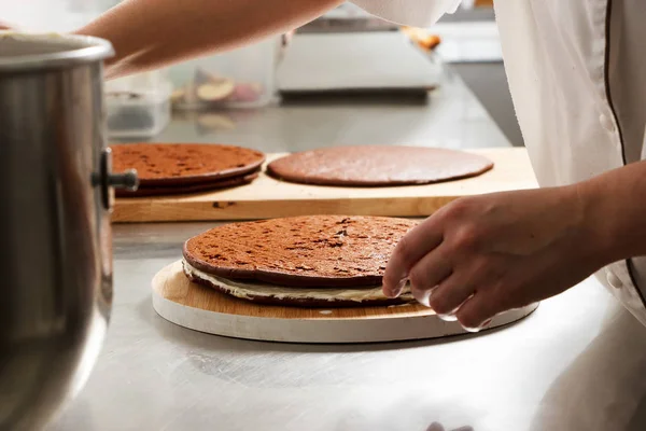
- How far into the scene is the clear plastic container seen at column 227, row 79, counting from the camera?
- about 2.55 metres
- Distance of the chocolate cake seen at column 297, row 259 relative to the round wooden board seen at column 298, row 319?
- about 0.10 metres
- Is the rectangular wooden cutting board seen at column 328, row 196 or the chocolate cake seen at column 297, row 259 the nearer one?
- the chocolate cake
- What's the length of the vector from the clear plastic container seen at column 227, row 79 to point column 195, row 107?
- about 0.07 metres
- Report the depth difference of point column 402, row 183 with respect to the round wooden board seen at column 298, row 319.
- about 0.50 metres
- Distance between point column 402, row 183 and the rectangular wooden cutting board seen at column 328, row 196 please
- about 0.11 metres
- is point column 623, row 247 further away than 2 metres from cam
- no
